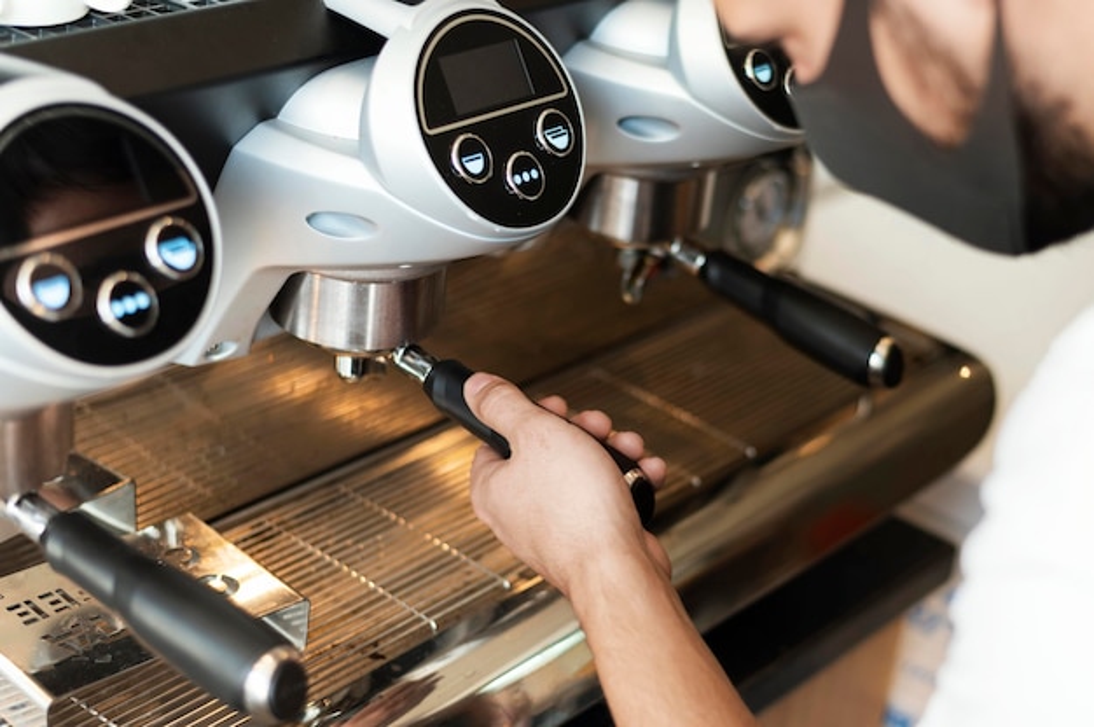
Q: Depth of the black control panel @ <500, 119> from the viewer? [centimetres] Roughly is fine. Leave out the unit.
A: 109
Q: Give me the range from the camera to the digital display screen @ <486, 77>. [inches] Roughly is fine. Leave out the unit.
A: 43
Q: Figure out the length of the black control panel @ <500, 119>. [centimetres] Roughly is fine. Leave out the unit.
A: 11
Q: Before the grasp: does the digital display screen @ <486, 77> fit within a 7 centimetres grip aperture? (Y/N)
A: Y
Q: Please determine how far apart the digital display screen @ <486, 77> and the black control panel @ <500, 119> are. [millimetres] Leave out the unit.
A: 21
